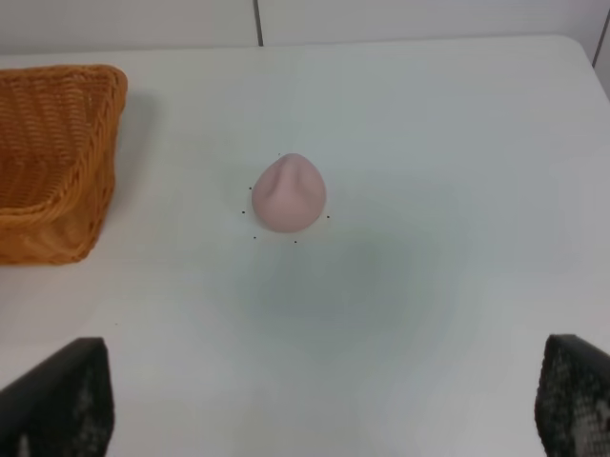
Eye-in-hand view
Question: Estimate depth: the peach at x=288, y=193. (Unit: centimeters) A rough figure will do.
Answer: 48 centimeters

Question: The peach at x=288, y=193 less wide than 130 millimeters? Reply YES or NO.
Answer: YES

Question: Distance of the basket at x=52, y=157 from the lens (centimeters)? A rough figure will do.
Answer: 56 centimeters

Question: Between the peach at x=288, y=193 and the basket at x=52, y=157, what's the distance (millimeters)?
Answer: 242 millimeters

